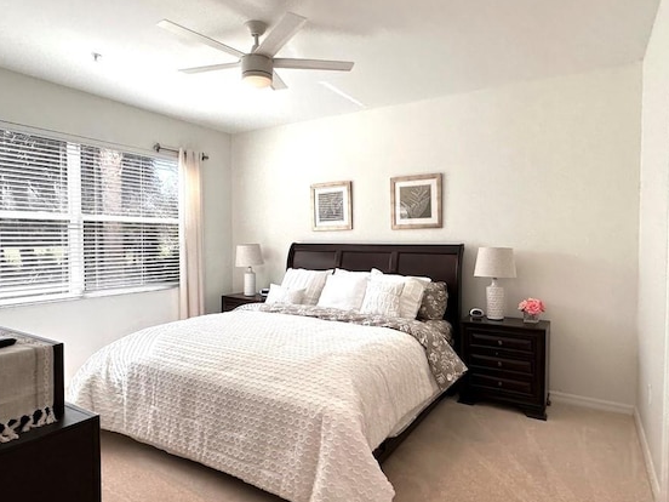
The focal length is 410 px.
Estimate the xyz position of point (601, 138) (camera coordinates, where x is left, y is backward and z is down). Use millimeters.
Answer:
(-2102, -3219, -882)

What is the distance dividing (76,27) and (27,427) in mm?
2647

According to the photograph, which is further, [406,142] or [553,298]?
[406,142]

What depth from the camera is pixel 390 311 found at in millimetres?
3411

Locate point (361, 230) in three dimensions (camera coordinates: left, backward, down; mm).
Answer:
(-293, -4406, -216)

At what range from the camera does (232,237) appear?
539 centimetres

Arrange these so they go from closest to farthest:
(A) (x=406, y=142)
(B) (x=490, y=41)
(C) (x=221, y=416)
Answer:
(C) (x=221, y=416), (B) (x=490, y=41), (A) (x=406, y=142)

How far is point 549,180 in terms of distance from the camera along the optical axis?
11.2ft

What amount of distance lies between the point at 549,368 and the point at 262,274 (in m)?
3.27

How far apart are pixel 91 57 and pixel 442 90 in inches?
113

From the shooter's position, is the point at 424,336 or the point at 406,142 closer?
the point at 424,336

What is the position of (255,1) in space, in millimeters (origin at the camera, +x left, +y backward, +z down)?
(453, -2320, -1420)

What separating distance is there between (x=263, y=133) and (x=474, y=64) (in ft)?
9.06

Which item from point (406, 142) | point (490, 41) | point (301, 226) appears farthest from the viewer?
point (301, 226)

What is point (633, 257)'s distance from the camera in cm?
314

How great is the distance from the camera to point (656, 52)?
2.51 m

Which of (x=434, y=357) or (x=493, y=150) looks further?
(x=493, y=150)

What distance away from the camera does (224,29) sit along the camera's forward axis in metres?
2.62

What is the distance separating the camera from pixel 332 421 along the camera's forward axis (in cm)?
187

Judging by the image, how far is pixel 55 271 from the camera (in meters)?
3.63

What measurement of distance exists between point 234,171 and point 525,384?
13.5 ft

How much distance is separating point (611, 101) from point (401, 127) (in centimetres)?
174

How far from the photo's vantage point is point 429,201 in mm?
3969
